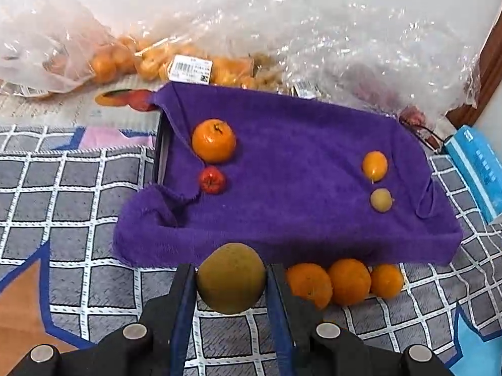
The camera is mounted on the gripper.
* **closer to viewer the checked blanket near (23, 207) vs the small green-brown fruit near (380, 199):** The checked blanket
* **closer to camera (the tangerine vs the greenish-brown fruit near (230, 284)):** The greenish-brown fruit
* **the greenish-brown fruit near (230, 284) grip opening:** 1.1 in
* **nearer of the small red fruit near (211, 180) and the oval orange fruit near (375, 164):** The small red fruit
